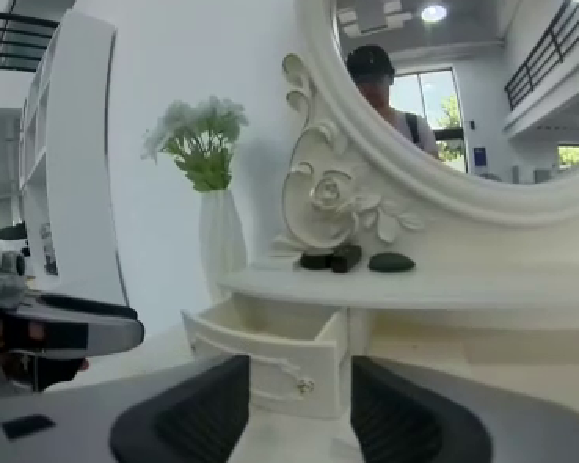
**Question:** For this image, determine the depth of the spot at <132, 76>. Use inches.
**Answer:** 26.5

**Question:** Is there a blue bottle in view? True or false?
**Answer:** False

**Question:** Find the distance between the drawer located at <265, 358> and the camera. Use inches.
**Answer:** 6.6

